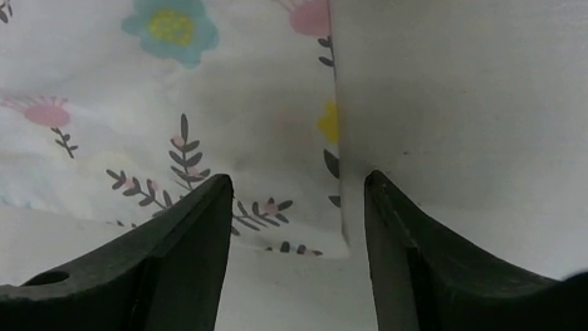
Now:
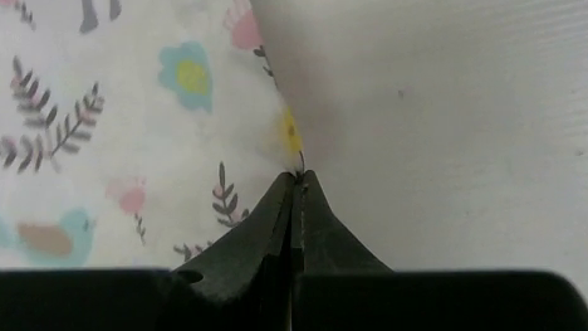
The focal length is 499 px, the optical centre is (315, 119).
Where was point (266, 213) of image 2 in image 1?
on the gripper
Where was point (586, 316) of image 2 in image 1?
on the gripper
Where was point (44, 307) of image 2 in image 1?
on the gripper
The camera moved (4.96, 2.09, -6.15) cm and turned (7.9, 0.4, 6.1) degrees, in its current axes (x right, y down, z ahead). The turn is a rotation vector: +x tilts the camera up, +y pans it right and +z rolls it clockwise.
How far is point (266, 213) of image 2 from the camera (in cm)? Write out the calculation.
Same point in image 1: it moves with the camera, so can't triangulate
Depth by eye ≈ 10.8 cm
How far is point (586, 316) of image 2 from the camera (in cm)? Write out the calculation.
Same point in image 1: it moves with the camera, so can't triangulate
Depth by eye ≈ 3.2 cm
